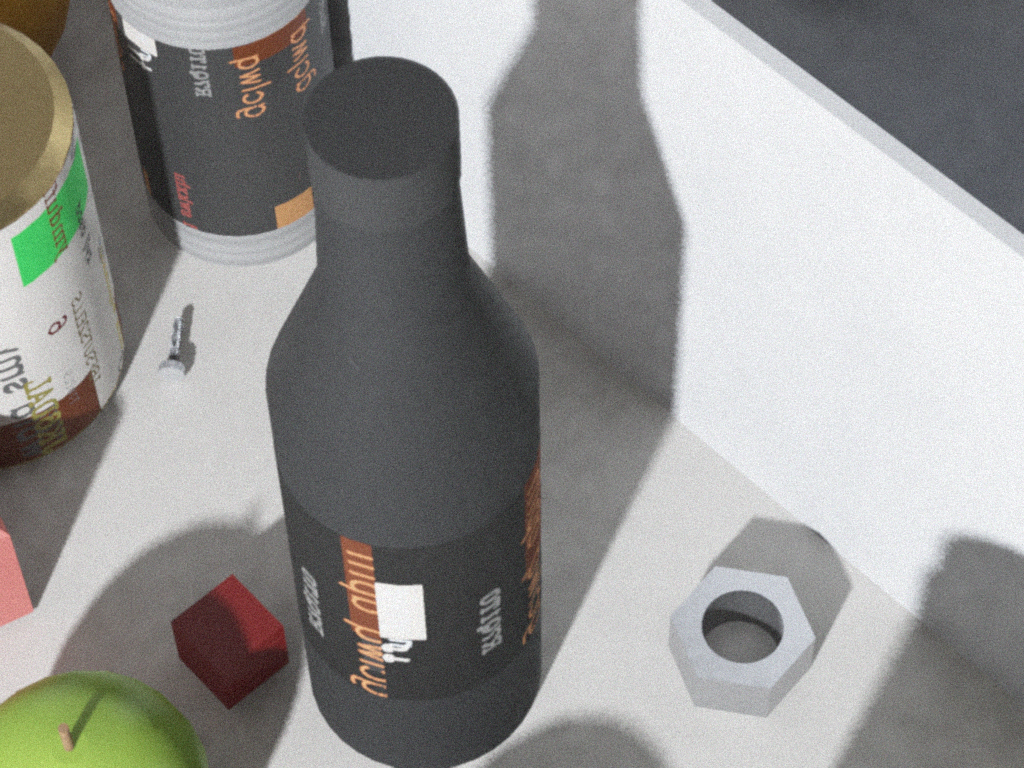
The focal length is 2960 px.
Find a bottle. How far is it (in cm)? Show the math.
Pixel: (407, 437)
Edges: (269, 414), (539, 410)
Apparent size = sqrt((539 - 269)**2 + (414 - 410)**2) = 270 px
True size ~ 5.8 cm
Depth = focal length * true size / apparent size = 2960 * 5.8 / 270 = 63.6 cm
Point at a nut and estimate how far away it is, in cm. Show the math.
Pixel: (754, 607)
Edges: (669, 630), (812, 652)
Apparent size = sqrt((812 - 669)**2 + (652 - 630)**2) = 145 px
True size ~ 3.7 cm
Depth = focal length * true size / apparent size = 2960 * 3.7 / 145 = 75.5 cm
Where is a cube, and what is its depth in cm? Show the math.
Pixel: (230, 641)
Edges: (198, 600), (263, 682)
Apparent size = sqrt((263 - 198)**2 + (682 - 600)**2) = 105 px
True size ~ 2.7 cm
Depth = focal length * true size / apparent size = 2960 * 2.7 / 105 = 76.1 cm
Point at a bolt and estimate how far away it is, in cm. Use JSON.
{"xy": [172, 364], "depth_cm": 80.5}
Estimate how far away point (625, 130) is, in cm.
71.9
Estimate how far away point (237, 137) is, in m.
0.78
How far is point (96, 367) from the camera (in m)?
0.79
